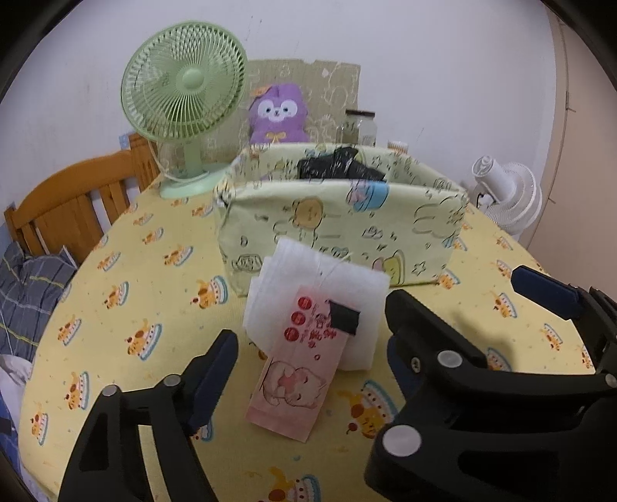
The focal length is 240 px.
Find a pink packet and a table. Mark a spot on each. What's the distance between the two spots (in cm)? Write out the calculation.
Pink packet: pixel (299, 371), depth ~ 12.8 cm
Table: pixel (154, 294), depth ~ 19.6 cm
Difference across the image ~ 15.1 cm
Depth difference = 19.6 - 12.8 = 6.8 cm
Total distance = sqrt(difference across the image**2 + depth difference**2) = sqrt(15.1**2 + 6.8**2) = 16.6 cm
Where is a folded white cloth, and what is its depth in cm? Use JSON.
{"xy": [320, 286], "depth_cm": 15.0}
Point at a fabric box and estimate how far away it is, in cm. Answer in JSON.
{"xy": [339, 228], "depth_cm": 15.9}
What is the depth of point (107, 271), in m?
0.22
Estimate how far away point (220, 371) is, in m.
0.08
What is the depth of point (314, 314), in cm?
14.1
